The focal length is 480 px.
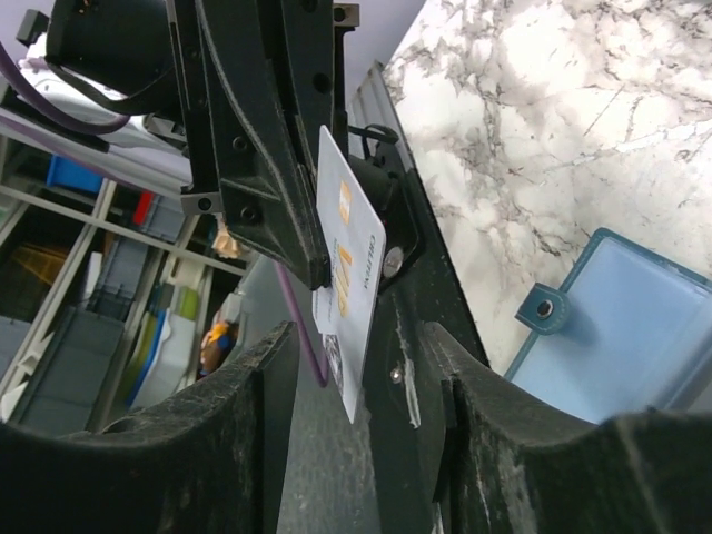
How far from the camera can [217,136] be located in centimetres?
20.3

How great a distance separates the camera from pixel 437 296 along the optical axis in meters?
0.353

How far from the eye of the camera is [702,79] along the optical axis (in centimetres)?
21.8

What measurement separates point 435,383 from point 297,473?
0.401 meters

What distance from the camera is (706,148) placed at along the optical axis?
205 millimetres

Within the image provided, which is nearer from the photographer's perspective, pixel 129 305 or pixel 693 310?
pixel 693 310

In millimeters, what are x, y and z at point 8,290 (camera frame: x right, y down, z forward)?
(-1512, 104, 2156)

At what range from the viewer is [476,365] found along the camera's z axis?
102mm

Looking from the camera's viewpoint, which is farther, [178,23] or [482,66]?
[482,66]

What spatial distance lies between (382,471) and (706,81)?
0.978ft

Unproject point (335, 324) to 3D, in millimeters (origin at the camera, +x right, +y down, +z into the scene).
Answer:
(-7, 19, 163)

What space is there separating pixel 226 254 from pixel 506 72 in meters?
2.303

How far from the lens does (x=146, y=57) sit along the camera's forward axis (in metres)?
0.252

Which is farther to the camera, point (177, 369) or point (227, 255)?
point (227, 255)

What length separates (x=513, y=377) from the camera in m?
0.245

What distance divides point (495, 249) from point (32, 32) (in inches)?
17.19

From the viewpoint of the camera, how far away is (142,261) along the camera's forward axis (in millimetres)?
2446

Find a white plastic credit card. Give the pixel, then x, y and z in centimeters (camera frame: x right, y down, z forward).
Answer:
[346,264], at (-0.3, -0.1, 14.1)
